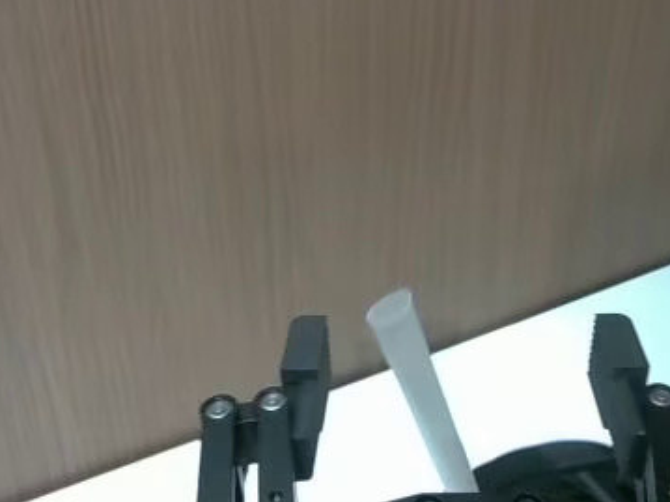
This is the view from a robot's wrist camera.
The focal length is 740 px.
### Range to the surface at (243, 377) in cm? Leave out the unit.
41.2

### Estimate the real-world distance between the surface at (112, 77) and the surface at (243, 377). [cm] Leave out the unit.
17.8

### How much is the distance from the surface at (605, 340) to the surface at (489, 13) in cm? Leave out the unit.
25.5

